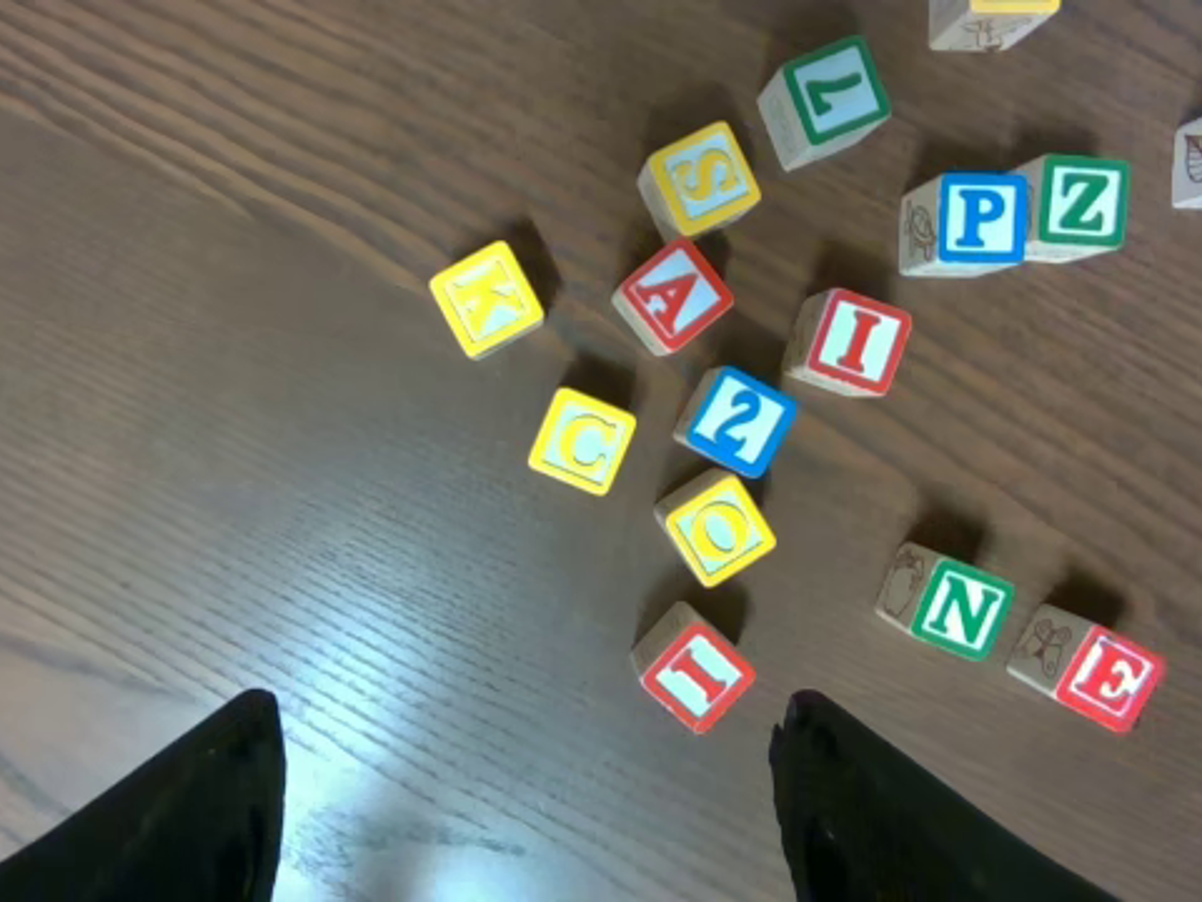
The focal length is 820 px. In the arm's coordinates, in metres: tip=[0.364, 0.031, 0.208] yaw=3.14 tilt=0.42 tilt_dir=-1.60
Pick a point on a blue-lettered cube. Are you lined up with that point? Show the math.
Blue-lettered cube: at (734, 422)
Where the gripper would land: (511, 520)
Error right in the image ≈ 0.075 m
Error up in the image ≈ 0.038 m
Image right, in the arm's axes = (cos(yaw), sin(yaw)) = (cos(3.14), sin(3.14)) = (-1.000, 0.002)
Image up, in the arm's axes = (-sin(yaw), cos(yaw)) = (-0.002, -1.000)
Move = error right × image right + error up × image up = 0.075 × (-1.000, 0.002) + 0.038 × (-0.002, -1.000) = (-0.075, -0.038) m
New position = tip + move = (0.364, 0.031) + (-0.075, -0.038) = (0.289, -0.007) m
Length of the move = √((-0.075)² + (-0.038)²) = 0.084 m
Lined up (within 0.02 m)? 0.084 ≥ 0.02, so no
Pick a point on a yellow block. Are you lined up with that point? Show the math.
Yellow block: at (484, 296)
Where the gripper would land: (511, 520)
Error right in the image ≈ -0.010 m
Error up in the image ≈ 0.079 m
Image right, in the arm's axes = (cos(yaw), sin(yaw)) = (cos(3.14), sin(3.14)) = (-1.000, 0.002)
Image up, in the arm's axes = (-sin(yaw), cos(yaw)) = (-0.002, -1.000)
Move = error right × image right + error up × image up = -0.010 × (-1.000, 0.002) + 0.079 × (-0.002, -1.000) = (0.010, -0.079) m
New position = tip + move = (0.364, 0.031) + (0.010, -0.079) = (0.374, -0.048) m
Length of the move = √(0.010² + (-0.079)²) = 0.080 m
Lined up (within 0.02 m)? 0.080 ≥ 0.02, so no
